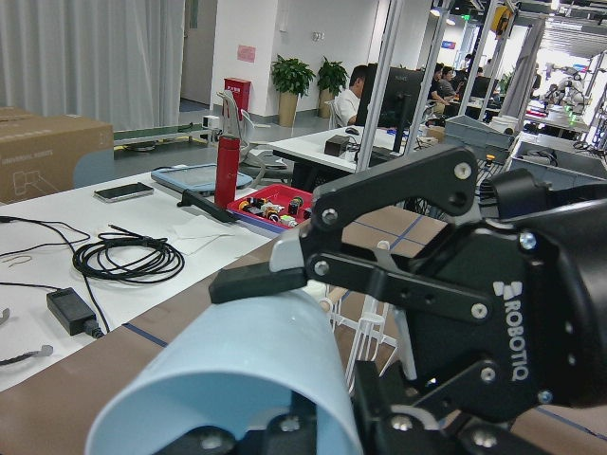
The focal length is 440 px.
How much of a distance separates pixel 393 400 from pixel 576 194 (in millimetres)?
125

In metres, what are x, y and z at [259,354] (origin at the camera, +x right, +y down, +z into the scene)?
(-0.013, 0.034, 0.119)

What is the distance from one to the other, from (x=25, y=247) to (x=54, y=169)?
6.775 ft

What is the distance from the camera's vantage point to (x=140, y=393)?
138 mm

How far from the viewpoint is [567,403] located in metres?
0.159

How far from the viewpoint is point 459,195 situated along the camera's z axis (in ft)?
0.517

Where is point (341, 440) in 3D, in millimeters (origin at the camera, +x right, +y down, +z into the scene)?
(10, 57, 119)

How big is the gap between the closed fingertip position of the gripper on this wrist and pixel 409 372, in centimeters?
2.9

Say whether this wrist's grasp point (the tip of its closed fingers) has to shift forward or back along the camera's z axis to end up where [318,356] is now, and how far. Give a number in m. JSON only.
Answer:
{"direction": "back", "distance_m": 0.028}

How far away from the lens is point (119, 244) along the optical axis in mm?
1050

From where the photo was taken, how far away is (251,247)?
1164mm

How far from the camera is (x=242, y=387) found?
0.159m

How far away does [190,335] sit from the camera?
13.7cm

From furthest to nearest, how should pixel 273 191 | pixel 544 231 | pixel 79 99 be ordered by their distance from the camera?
pixel 79 99, pixel 273 191, pixel 544 231

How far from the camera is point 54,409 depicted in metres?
0.524

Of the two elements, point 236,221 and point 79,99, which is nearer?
point 236,221

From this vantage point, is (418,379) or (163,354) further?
(418,379)

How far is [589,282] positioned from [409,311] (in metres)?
0.059

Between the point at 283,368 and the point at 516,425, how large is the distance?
0.644 m

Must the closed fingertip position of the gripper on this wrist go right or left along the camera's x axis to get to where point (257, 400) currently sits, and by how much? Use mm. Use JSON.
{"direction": "left", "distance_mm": 30}

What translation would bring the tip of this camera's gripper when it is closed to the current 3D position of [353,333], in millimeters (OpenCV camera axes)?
(70, 123, 603)

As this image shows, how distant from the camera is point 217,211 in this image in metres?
1.276

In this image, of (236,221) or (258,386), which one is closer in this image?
(258,386)

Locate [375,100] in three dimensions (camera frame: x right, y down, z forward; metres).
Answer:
(0.207, -0.387, 1.316)

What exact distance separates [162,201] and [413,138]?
1.110m

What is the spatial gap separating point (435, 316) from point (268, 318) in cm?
6.2

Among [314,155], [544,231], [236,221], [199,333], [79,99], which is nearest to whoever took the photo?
[199,333]
